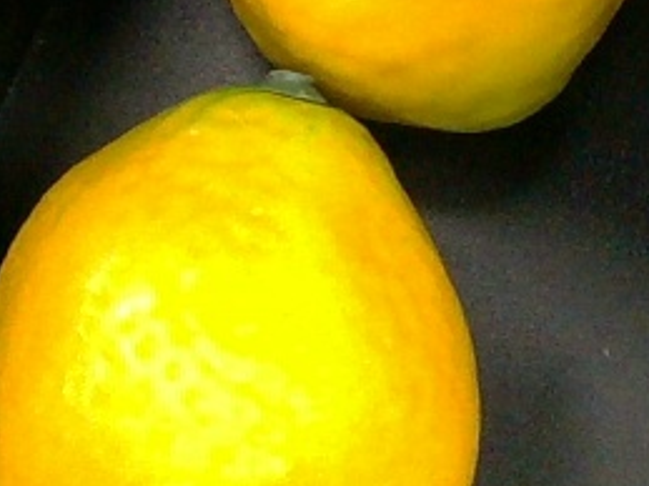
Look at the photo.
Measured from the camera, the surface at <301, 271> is 9.0 cm away.
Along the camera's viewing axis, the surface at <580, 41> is 11.3 cm out.
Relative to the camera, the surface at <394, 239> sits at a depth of 9.9 cm.
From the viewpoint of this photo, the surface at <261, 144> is 9.8 cm away.
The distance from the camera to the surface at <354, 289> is 9.2 cm.
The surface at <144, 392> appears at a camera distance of 8.6 cm.
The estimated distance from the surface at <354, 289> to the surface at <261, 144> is 1.8 cm.
